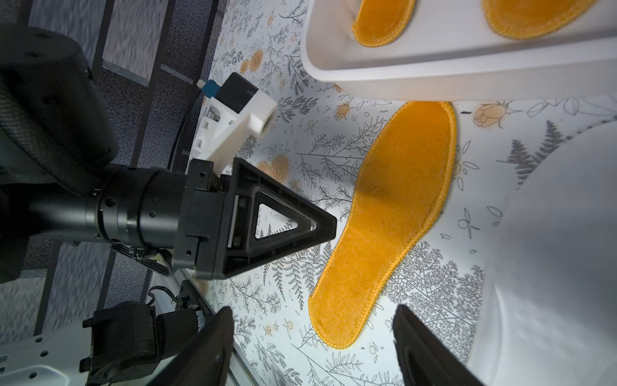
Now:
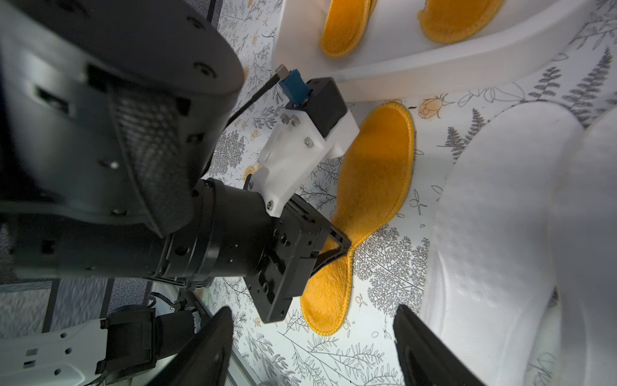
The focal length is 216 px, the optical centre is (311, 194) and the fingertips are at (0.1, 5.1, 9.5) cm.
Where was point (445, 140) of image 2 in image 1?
[508, 155]
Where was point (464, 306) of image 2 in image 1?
[526, 350]
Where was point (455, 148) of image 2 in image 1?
[521, 166]
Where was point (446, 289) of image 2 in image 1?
[503, 329]
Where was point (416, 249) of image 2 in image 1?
[464, 277]
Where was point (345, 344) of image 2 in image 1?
[371, 370]
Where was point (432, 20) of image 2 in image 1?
[501, 10]
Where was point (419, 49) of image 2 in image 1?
[480, 42]
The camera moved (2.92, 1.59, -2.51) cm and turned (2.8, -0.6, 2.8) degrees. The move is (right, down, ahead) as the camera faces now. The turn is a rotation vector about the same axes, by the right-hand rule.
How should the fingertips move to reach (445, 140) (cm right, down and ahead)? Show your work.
In image 1: (508, 155)
Lens distortion: small
Corrected for the turn = (508, 155) rotated by (-2.8, 0.6, -2.8) degrees = (509, 156)
Shift in x = 509 - 445 = 64 px
Pixels from centre = 509 - 311 = 198 px
Depth = (focal length * move right - pixels from centre * move ahead) / shift = (216 * 2.92 - 198 * (-2.51)) / 64 = (630.72 - (-496.98)) / 64 = 1127.7 / 64 = 17.6 cm
Right of the camera ~ 10.9 cm
Down from the camera ~ -4.2 cm
From the fingertips = (right, down, depth) - fingertips = (10.9, -4.2, 17.6) - (0.1, 5.1, 9.5) = (10.8, -9.3, 8.1) cm
Between the fingers? no
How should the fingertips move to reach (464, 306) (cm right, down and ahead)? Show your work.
In image 1: (526, 350)
Lens distortion: small
Corrected for the turn = (526, 350) rotated by (-2.8, 0.6, -2.8) degrees = (547, 357)
Shift in x = 547 - 464 = 83 px
Pixels from centre = 547 - 311 = 236 px
Depth = (focal length * move right - pixels from centre * move ahead) / shift = (216 * 2.92 - 236 * (-2.51)) / 83 = (630.72 - (-592.36)) / 83 = 1223.08 / 83 = 14.7 cm
Right of the camera ~ 10.5 cm
Down from the camera ~ 7.1 cm
From the fingertips = (right, down, depth) - fingertips = (10.5, 7.1, 14.7) - (0.1, 5.1, 9.5) = (10.4, 2.0, 5.2) cm
Between the fingers? no
